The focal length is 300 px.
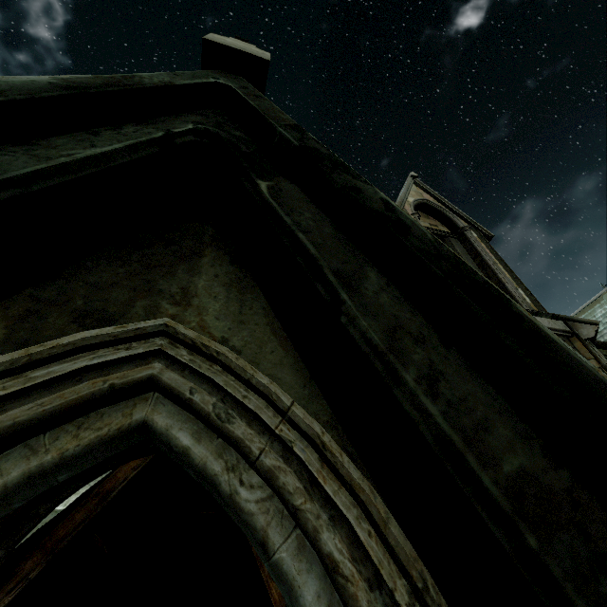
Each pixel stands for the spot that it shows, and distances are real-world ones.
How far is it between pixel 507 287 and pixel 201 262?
11.2 m

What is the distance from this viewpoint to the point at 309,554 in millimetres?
919

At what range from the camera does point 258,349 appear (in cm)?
117

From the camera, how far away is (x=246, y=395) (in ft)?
3.48

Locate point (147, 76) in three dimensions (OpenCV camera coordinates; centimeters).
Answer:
(-81, -118, 157)

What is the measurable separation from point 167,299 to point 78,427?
0.51 metres

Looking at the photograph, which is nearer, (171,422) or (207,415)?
(207,415)

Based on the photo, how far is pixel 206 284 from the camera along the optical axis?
1.33 meters

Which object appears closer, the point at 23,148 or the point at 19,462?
the point at 19,462

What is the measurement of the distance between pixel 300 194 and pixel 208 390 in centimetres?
92

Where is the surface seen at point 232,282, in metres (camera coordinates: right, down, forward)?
(-0.32, -0.10, 1.38)

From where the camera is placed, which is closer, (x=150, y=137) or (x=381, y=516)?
(x=381, y=516)

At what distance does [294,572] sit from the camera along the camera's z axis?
0.88 meters

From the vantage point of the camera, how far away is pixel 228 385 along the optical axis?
1.07 meters

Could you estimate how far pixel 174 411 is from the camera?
1.10m

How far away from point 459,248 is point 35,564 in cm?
1363

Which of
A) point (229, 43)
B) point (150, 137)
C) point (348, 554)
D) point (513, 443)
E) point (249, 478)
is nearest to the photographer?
point (513, 443)

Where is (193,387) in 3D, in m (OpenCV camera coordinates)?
(-0.38, 0.29, 1.05)

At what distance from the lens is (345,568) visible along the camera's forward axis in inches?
31.9

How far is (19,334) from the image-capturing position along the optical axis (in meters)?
0.96

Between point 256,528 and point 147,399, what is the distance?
570 mm

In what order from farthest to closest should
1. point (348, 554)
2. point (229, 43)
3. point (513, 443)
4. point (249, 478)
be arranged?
point (229, 43), point (249, 478), point (348, 554), point (513, 443)

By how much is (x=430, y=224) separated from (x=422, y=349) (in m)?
13.8
